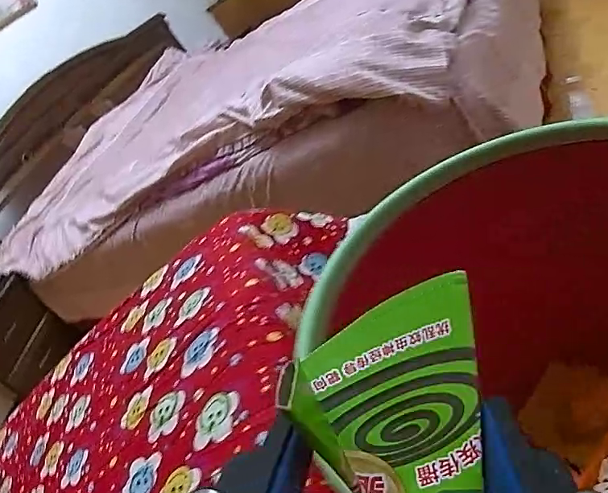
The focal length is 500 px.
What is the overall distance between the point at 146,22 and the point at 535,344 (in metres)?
3.275

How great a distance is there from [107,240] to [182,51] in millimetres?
2054

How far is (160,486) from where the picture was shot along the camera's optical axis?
270 millimetres

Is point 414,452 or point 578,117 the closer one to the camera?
point 414,452

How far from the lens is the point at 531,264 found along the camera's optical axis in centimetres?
31.0

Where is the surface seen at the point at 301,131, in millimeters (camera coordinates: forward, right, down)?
(906, -8, -214)

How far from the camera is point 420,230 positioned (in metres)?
0.296

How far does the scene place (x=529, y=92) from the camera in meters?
1.022

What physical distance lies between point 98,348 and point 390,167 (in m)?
0.551

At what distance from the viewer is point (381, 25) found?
2.639 ft

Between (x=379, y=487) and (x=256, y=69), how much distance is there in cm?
145.1

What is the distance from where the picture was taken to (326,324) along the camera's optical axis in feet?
0.857

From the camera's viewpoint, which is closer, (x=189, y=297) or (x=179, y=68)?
(x=189, y=297)

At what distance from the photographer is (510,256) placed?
308 millimetres

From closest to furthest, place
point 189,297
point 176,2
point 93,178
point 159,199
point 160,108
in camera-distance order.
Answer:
point 189,297
point 159,199
point 93,178
point 160,108
point 176,2

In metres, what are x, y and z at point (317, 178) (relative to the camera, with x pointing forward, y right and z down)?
(0.905, 0.024, -0.124)

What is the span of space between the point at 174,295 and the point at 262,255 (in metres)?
0.097

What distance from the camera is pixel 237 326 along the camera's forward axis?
33.4cm

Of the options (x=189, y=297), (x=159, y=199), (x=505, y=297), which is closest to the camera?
(x=505, y=297)

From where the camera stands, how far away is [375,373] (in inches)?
4.67

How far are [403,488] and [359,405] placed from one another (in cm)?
2.3

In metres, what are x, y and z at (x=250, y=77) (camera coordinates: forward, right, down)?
(1.365, -0.164, -0.484)
